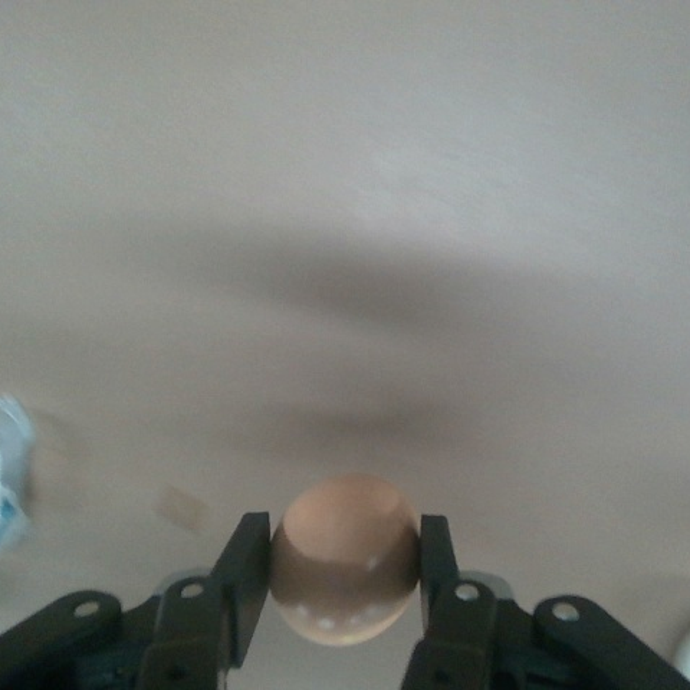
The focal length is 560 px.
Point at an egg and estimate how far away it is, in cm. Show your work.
Position in the image: (344, 568)
Edges: (344, 476), (344, 644)
Span in the image = 644 - 476 = 168 px
Real span ≈ 4.3 cm
Distance from the camera = focal length * real span / span in the image = 560 * 4.3 / 168 = 14.3 cm
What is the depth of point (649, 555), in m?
0.321
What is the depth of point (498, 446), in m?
0.316
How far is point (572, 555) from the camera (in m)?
0.325
